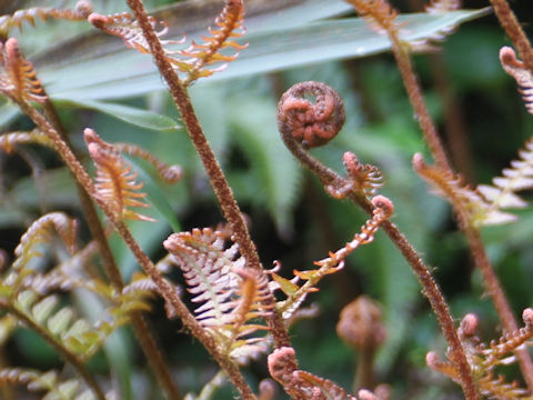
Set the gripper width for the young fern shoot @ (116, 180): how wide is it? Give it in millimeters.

12 millimeters

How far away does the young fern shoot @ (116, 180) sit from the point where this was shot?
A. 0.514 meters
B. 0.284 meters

B.

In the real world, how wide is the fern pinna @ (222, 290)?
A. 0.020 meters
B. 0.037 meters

A.

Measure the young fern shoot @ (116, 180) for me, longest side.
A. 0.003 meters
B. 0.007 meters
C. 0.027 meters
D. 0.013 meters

C.

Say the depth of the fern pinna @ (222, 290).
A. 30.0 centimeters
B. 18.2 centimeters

A.

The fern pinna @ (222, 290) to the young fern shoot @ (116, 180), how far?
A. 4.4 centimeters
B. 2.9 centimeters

A.

